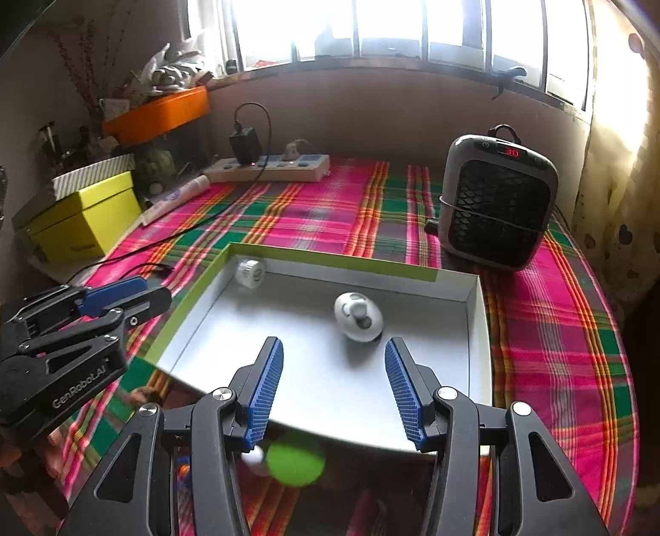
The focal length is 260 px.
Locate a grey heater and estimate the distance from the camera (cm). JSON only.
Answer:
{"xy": [497, 203], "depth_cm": 20.2}

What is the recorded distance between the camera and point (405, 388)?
0.270ft

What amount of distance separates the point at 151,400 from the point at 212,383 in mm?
54

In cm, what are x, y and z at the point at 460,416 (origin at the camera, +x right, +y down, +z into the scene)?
(3.9, 4.4, 6.1)

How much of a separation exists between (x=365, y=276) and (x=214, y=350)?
148mm

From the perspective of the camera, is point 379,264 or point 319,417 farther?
point 379,264

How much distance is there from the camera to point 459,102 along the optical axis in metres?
0.40

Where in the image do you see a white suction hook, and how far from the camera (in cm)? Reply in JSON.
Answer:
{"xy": [358, 317], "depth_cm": 19.3}

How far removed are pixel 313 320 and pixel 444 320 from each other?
0.373ft

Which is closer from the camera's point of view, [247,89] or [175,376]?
[175,376]

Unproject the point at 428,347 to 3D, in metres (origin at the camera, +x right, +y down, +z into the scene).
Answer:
(0.078, 0.063, 0.191)

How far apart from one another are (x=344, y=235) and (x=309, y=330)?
135 millimetres

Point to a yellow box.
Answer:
(85,220)

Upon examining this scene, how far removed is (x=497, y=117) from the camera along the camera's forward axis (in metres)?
0.39

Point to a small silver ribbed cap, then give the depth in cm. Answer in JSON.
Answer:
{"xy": [250, 272], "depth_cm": 23.7}

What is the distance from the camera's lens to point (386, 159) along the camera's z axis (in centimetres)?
49.8

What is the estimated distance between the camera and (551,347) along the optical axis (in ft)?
0.56

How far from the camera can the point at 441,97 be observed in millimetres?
410

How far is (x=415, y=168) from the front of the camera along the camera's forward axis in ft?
1.51

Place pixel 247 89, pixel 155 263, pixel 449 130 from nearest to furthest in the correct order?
pixel 155 263 → pixel 449 130 → pixel 247 89

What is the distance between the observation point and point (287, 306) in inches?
9.14
